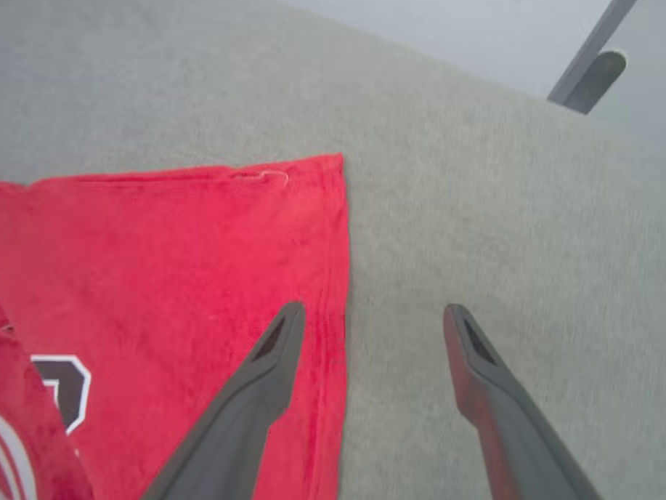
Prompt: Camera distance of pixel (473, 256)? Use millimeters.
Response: 242

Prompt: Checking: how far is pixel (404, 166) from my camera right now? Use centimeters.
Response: 26.5

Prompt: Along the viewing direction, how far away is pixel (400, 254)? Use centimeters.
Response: 24.4

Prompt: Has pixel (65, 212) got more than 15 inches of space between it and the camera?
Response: no

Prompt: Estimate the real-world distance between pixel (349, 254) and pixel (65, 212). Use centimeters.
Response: 19.9

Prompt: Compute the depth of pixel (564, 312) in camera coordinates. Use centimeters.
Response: 22.8

